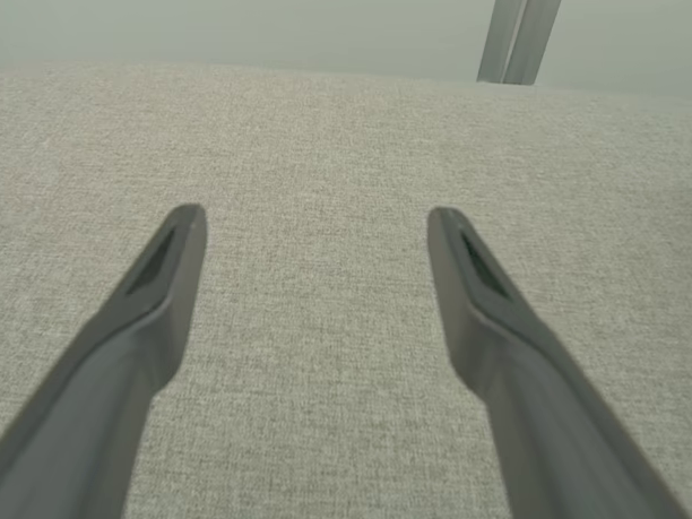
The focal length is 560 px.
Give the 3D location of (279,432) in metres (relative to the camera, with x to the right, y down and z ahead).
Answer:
(-0.022, 0.057, 0.188)

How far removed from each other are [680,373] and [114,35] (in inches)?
28.02

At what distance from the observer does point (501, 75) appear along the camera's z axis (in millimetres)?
717

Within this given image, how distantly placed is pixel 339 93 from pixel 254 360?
0.760ft

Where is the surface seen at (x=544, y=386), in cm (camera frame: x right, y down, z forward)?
(2.5, 1.5, 7.3)

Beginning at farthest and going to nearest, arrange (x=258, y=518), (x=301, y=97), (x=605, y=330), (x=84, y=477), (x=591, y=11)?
1. (x=591, y=11)
2. (x=301, y=97)
3. (x=605, y=330)
4. (x=258, y=518)
5. (x=84, y=477)

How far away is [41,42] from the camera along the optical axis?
68.3 cm

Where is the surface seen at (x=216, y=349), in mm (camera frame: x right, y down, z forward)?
(-48, 33, 208)

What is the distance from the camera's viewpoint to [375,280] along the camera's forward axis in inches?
9.36

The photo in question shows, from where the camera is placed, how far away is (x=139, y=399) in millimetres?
76

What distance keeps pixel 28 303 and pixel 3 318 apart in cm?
1.0

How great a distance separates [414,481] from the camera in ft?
0.600

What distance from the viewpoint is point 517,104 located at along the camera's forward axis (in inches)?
15.12

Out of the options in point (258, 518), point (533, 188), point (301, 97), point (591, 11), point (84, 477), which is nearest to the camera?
point (84, 477)

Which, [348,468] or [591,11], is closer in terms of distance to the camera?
[348,468]

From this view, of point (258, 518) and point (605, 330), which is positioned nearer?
point (258, 518)

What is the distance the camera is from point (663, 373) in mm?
219

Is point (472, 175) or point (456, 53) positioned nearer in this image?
point (472, 175)

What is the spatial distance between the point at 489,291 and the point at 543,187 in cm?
23.1

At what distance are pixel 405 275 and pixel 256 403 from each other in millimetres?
85

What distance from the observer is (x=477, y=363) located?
8.5cm

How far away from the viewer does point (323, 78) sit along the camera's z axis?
397 mm
